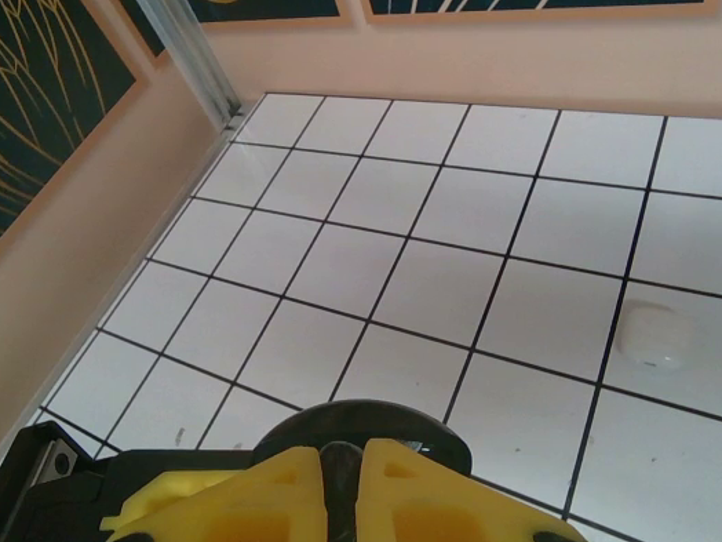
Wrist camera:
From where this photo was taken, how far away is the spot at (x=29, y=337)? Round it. 0.61 meters or so.
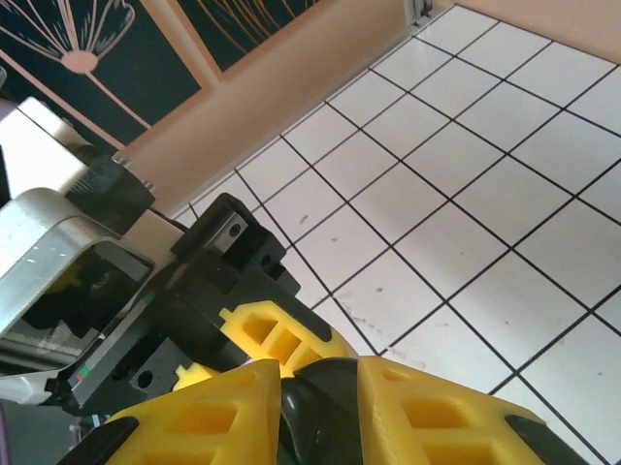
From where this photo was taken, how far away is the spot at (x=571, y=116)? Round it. 0.50 meters or so.
